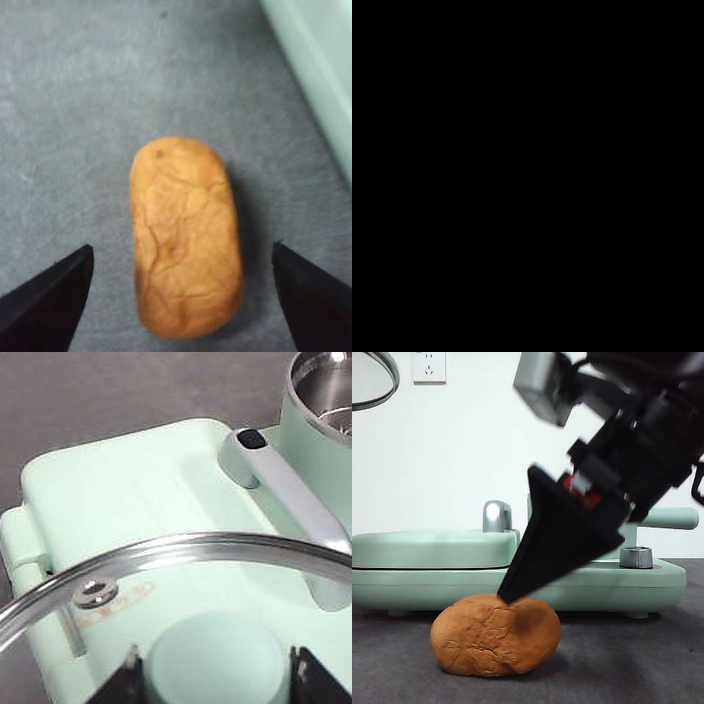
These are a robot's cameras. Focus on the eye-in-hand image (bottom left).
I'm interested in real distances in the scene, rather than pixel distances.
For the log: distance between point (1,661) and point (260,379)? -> Approx. 22.0 inches.
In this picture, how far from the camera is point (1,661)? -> Approx. 7.0 inches.
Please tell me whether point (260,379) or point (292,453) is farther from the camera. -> Point (260,379).
